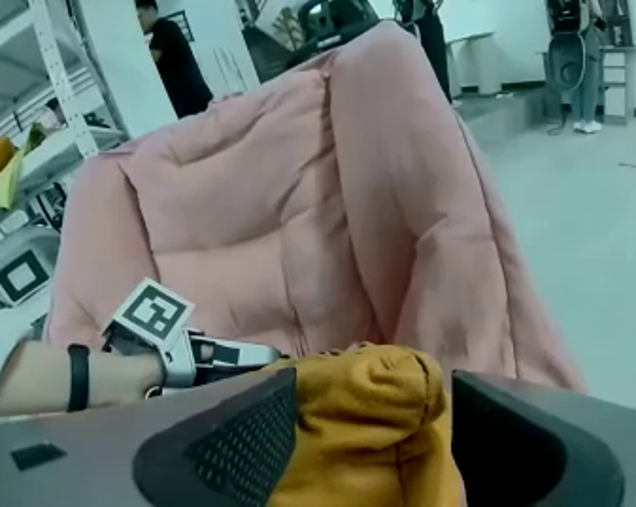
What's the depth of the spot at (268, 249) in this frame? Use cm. 42.5 cm
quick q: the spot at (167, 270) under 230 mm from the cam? Nope
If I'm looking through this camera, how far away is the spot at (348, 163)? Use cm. 34.5 cm
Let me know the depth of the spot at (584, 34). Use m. 1.243 m
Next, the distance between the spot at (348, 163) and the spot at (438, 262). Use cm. 18.8 cm
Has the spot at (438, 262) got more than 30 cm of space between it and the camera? Nope
